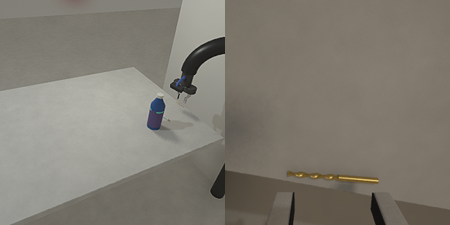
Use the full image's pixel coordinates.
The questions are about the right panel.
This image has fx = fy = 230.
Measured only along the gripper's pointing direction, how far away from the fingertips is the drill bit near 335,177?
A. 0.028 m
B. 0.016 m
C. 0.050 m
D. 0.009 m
A
